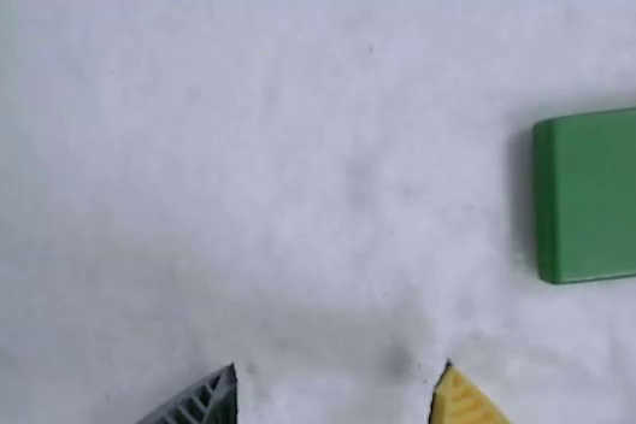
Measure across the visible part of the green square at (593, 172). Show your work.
True size ≈ 3.5 cm
Edges: (593, 112), (593, 280)
Apparent size = 280 - 112 = 168 px
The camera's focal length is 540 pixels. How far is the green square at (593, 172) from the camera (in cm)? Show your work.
Depth = focal length × true size / apparent size = 540 × 3.5 / 168 = 11.2 cm
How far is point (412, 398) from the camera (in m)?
0.134
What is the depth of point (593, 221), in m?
0.116
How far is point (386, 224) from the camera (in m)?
0.127
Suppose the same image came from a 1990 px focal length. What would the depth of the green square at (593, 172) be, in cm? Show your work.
Depth = focal length × true size / apparent size = 1990 × 3.5 / 168 = 41.5 cm
